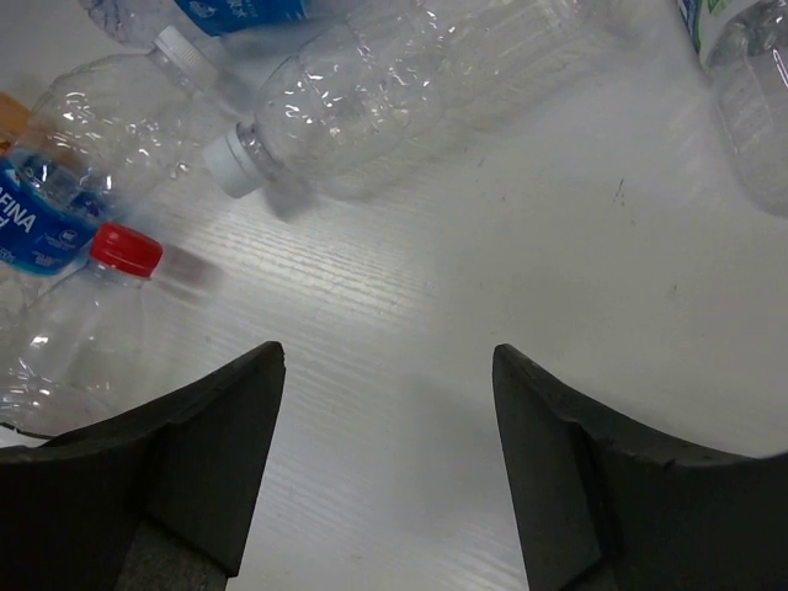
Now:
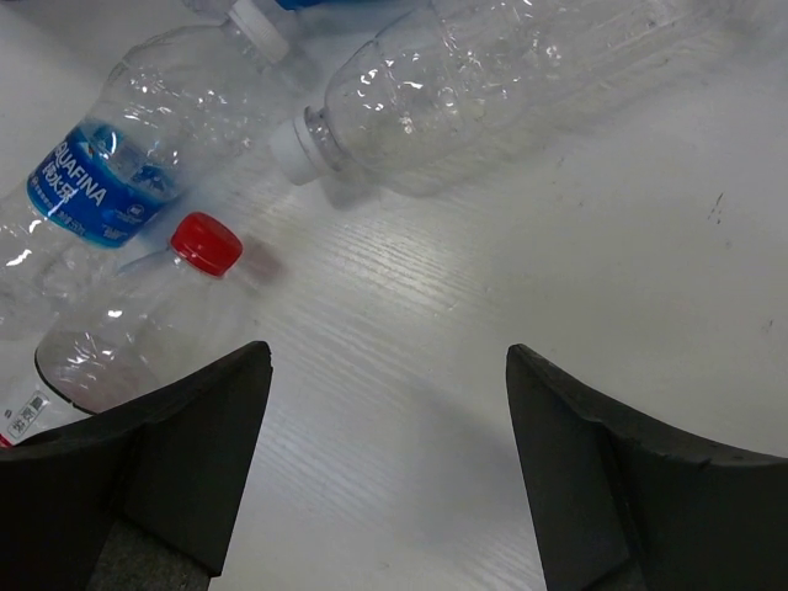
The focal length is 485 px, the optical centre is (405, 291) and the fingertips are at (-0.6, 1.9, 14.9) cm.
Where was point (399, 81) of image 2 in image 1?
[322, 91]
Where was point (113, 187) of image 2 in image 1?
[43, 213]
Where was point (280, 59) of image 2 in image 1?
[210, 84]
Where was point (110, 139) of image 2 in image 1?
[40, 168]
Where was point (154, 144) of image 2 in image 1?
[87, 171]
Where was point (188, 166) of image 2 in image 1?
[124, 191]
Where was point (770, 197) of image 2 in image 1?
[662, 178]
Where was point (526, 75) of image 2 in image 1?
[439, 80]
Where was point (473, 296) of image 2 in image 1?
[414, 291]
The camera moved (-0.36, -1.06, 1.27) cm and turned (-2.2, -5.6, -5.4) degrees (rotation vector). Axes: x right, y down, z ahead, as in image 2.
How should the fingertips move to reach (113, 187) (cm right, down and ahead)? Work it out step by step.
Same point in image 1: (43, 213)
Lens distortion: small, but the parallax is too slight for a reliable depth
Depth ≈ 24.0 cm
Right of the camera ≈ -14.6 cm
Down from the camera ≈ -5.2 cm
Offset = (right, down, depth) − fingertips = (-14.6, -5.2, 24.0) − (-0.6, 1.9, 14.9) = (-14.0, -7.1, 9.1) cm
Between the fingers? no
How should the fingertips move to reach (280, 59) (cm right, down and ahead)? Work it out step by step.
Same point in image 1: (210, 84)
Lens distortion: small
Corrected for the turn = (210, 84) rotated by (2.2, 5.6, 5.4) degrees = (281, 54)
Parallax in y = 54 − 59 = -5 px, too small to triangulate
Depth ≈ 25.9 cm
Right of the camera = (x − centre x) × depth ÷ focal length = (280 − 405) × 25.9 ÷ 485 = -6.7 cm
Down from the camera = (y − centre y) × depth ÷ focal length = (59 − 291) × 25.9 ÷ 485 = -12.4 cm
Offset = (right, down, depth) − fingertips = (-6.7, -12.4, 25.9) − (-0.6, 1.9, 14.9) = (-6.1, -14.3, 11.0) cm
Between the fingers? no
